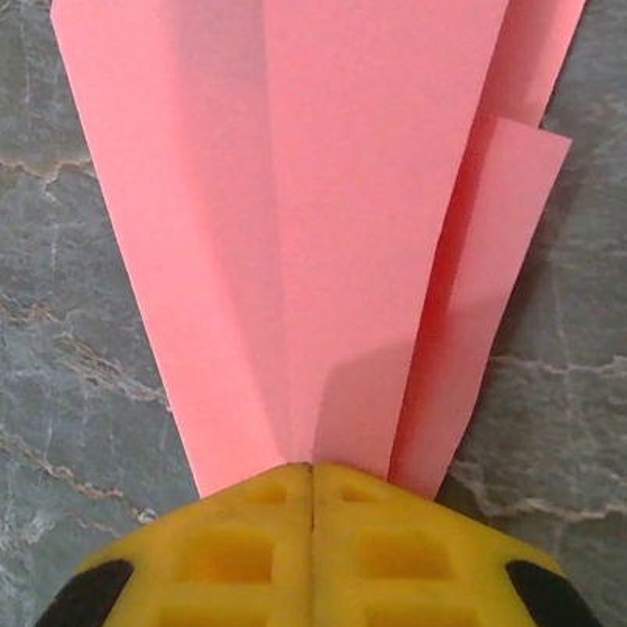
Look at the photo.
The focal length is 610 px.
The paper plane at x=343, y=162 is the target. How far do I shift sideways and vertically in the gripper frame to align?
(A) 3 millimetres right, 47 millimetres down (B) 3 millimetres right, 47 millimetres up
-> (B)
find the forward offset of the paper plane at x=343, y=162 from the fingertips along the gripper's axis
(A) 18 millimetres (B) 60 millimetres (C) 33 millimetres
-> (A)
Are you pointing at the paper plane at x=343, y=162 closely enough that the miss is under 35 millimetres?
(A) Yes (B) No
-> (B)
